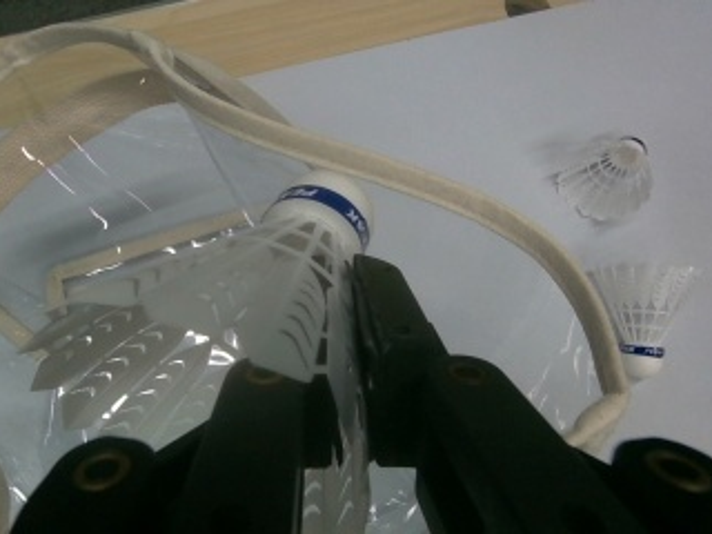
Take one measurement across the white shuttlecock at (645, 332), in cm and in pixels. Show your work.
Physical size ≈ 7.9 cm
Edge pixels: (645, 265), (645, 377)
Size in the image = 377 − 265 = 112 px
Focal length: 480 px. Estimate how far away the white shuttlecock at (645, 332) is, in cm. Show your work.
Depth = focal length × physical size / size in the image = 480 × 7.9 / 112 = 33.9 cm
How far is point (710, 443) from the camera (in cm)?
34.1
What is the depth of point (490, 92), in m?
0.41
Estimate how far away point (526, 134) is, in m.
0.40
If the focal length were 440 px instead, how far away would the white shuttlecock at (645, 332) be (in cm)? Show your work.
Depth = focal length × physical size / size in the image = 440 × 7.9 / 112 = 31.0 cm
